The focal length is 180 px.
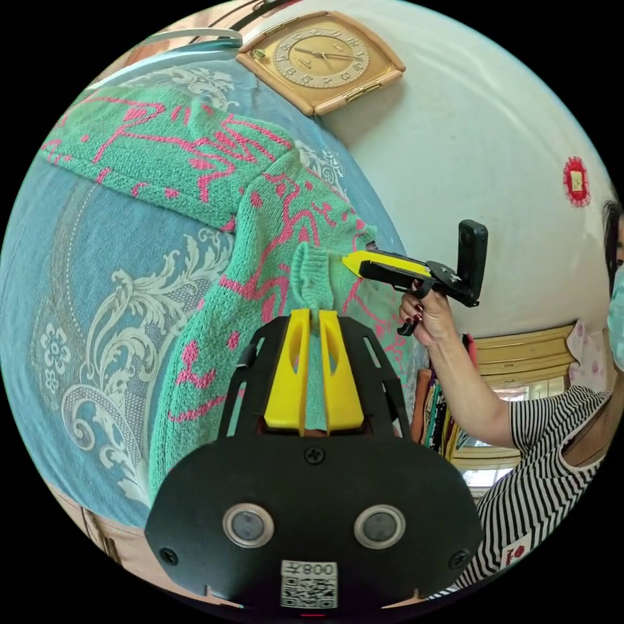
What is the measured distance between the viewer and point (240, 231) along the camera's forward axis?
17.8cm

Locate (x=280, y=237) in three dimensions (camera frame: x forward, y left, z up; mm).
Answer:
(232, 46, 108)

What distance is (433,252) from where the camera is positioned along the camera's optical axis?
2.779 ft

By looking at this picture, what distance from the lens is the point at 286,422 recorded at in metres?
0.06

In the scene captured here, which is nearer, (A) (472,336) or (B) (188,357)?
(B) (188,357)

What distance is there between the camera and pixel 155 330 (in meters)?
0.13

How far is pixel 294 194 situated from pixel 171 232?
19.6 centimetres

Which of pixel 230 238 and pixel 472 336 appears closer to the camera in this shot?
pixel 230 238

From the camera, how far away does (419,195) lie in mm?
602

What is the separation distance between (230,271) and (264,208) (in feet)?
0.33

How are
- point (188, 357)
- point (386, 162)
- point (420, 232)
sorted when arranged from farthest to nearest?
point (420, 232) → point (386, 162) → point (188, 357)

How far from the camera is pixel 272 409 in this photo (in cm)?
6.5

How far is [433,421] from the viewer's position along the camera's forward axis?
709 mm

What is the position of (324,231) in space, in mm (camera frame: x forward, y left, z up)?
(315, -18, 158)

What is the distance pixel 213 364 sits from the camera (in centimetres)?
14.8

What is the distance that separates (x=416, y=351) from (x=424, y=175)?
82.8cm

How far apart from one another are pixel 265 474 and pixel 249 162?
1.007ft

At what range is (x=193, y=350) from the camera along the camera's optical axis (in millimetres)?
134

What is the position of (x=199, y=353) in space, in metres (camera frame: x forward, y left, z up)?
(0.138, 0.099, -0.031)

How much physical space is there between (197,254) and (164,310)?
0.233ft

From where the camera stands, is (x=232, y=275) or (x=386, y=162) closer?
(x=232, y=275)

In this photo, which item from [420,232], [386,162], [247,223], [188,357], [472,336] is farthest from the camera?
[472,336]

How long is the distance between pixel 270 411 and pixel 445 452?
1.03 metres
